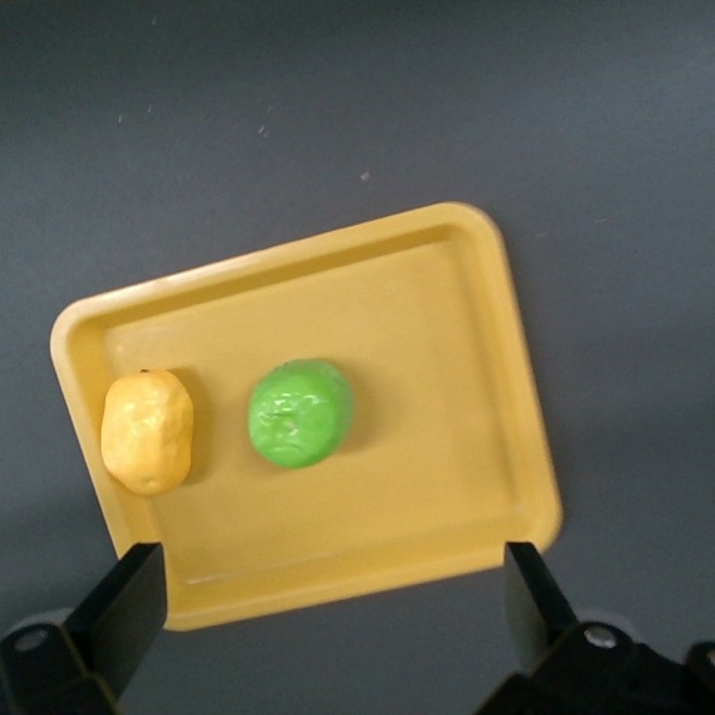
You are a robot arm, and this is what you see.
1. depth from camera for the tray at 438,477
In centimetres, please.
43.6
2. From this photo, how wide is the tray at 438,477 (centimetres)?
32.0
